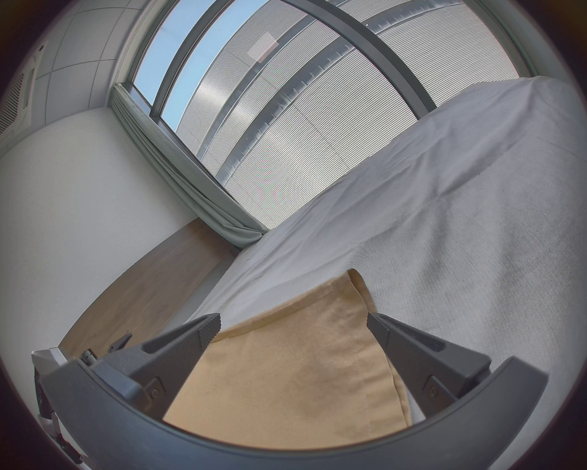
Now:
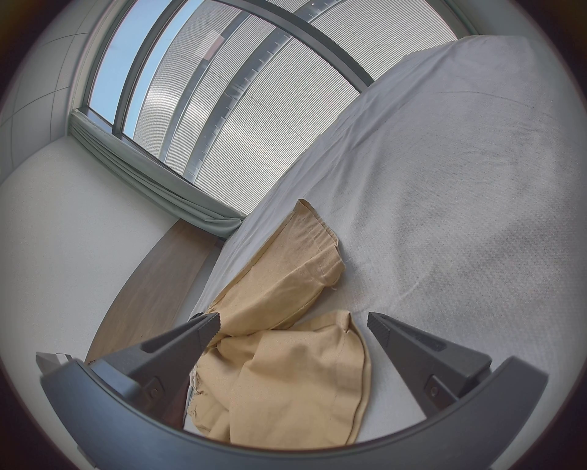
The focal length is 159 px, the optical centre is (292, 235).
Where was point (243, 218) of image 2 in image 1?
[264, 231]
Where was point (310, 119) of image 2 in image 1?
[358, 139]
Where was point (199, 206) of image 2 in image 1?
[221, 209]
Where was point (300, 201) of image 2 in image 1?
[349, 272]
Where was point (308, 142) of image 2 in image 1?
[351, 164]
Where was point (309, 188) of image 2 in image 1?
[361, 239]
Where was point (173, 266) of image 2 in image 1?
[179, 266]
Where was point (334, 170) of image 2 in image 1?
[409, 223]
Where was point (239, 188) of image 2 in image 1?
[266, 199]
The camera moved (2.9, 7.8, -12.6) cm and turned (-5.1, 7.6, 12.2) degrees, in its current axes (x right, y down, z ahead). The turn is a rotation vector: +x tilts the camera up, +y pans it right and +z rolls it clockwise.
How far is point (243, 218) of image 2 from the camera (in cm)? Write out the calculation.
Same point in image 1: (264, 231)
Lens distortion: small
Corrected for the turn = (264, 231) rotated by (5.1, -7.6, -12.2) degrees = (240, 225)
Shift in y = 225 - 218 = 7 px, too small to triangulate
Estimated depth: about 129.9 cm
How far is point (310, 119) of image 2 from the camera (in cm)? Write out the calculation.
Same point in image 1: (358, 139)
Lens distortion: too large to triangulate
Estimated depth: about 90.7 cm
